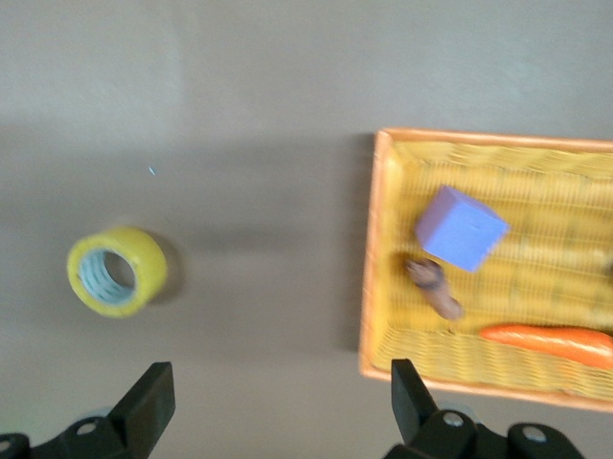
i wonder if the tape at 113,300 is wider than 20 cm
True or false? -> false
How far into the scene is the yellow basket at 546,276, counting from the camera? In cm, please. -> approx. 43.4 cm
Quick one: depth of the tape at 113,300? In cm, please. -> approx. 48.5 cm
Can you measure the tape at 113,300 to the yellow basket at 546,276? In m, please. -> approx. 0.542 m
